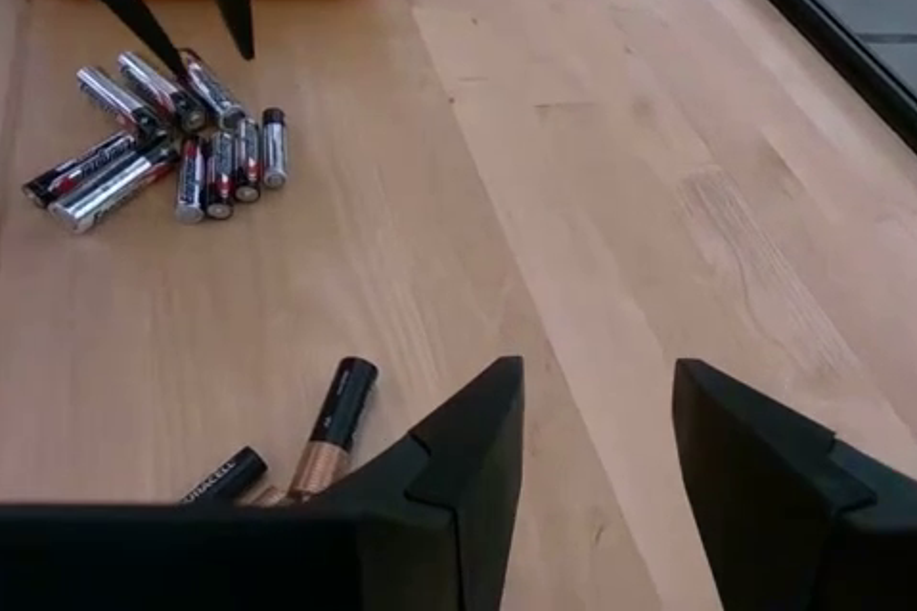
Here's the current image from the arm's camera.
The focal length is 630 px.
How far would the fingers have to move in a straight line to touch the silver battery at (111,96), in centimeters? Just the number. 26.5
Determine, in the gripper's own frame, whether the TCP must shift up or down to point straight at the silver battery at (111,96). up
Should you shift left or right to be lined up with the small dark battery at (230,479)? left
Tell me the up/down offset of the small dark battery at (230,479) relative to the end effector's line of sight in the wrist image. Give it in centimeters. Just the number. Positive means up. -6.7
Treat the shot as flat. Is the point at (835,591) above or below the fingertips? below
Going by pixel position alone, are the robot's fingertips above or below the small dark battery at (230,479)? above
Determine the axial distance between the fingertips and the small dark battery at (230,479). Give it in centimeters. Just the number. 5.5
